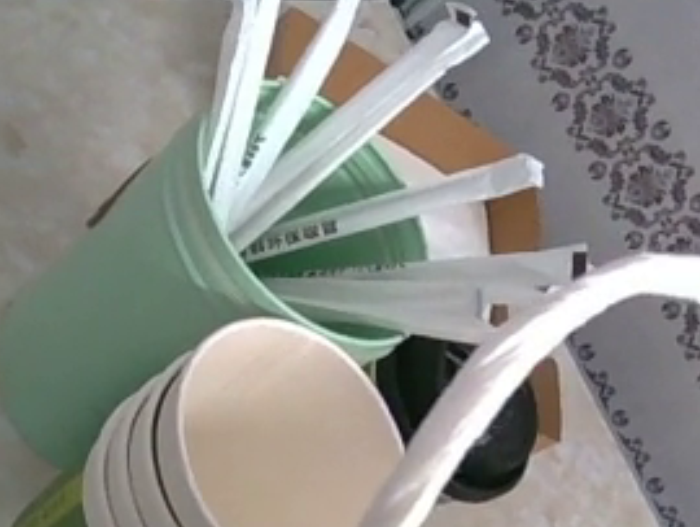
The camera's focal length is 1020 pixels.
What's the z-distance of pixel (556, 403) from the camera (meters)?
0.598
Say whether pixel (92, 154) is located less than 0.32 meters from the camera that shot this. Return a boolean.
False
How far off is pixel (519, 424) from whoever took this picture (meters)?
0.443
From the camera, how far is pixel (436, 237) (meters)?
0.662
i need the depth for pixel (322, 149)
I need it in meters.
0.393
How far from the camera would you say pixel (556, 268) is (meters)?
0.353
